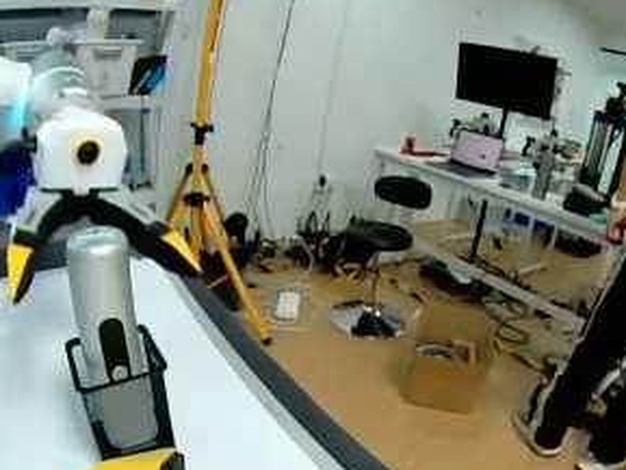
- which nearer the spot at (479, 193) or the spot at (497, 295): the spot at (479, 193)
